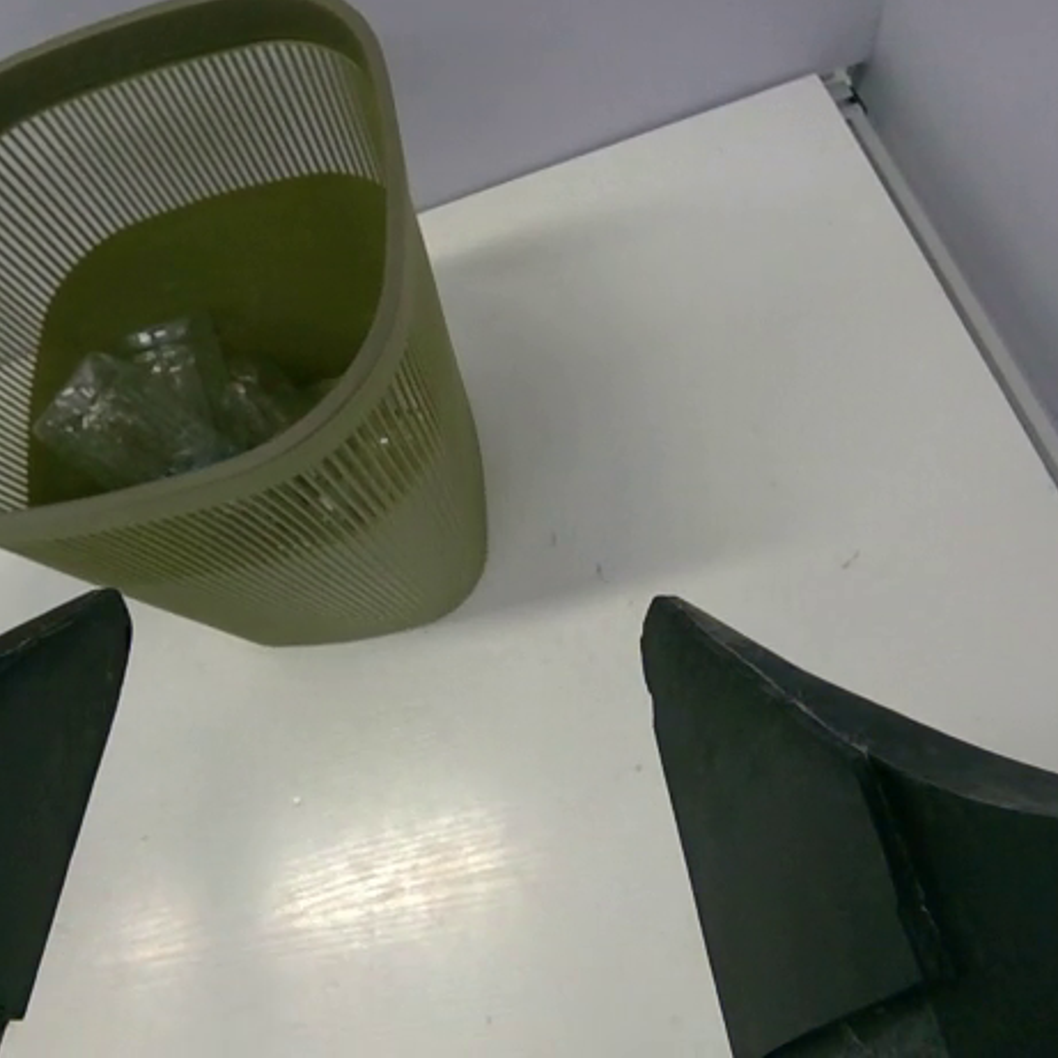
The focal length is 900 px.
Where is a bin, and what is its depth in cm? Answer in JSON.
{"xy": [182, 157], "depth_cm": 47.9}
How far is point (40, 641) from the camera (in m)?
0.12
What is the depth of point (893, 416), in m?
0.56
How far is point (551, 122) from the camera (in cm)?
67.0
